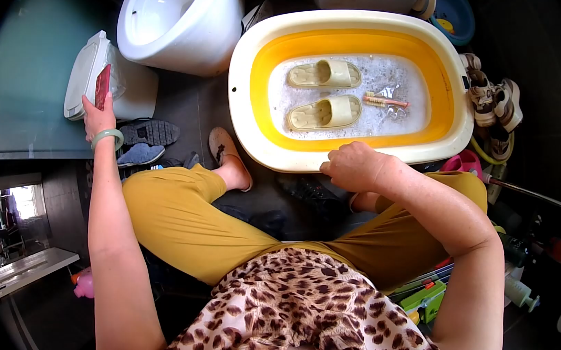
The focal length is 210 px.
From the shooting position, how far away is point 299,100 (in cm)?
68.7

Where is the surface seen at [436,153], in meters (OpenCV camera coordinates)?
(0.441, -0.061, 0.480)

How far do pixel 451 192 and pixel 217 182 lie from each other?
50.3 centimetres

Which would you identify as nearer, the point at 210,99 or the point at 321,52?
the point at 321,52

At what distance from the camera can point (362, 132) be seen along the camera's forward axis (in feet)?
2.191

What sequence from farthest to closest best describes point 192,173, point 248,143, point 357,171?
point 248,143, point 192,173, point 357,171

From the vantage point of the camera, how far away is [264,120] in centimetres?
63.6

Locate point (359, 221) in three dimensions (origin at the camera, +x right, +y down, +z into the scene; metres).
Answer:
(0.276, 0.162, 0.694)

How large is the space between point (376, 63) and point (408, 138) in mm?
301

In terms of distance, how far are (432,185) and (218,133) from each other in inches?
25.86

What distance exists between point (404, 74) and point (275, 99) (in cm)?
50.0

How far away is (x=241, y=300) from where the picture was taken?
9.50 inches

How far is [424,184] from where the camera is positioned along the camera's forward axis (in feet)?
0.780

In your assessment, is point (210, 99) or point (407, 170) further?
point (210, 99)

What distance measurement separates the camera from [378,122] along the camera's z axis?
25.90 inches

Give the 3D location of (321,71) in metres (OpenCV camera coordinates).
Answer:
(0.140, -0.356, 0.658)

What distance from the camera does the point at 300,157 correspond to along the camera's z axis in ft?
1.761

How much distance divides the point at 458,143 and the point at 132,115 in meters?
1.165

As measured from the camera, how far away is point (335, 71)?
0.602 meters

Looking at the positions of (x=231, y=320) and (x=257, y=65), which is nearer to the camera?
(x=231, y=320)

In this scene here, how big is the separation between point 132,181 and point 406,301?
2.281ft

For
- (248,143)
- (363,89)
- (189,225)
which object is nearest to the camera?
(189,225)

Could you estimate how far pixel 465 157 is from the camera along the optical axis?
484mm
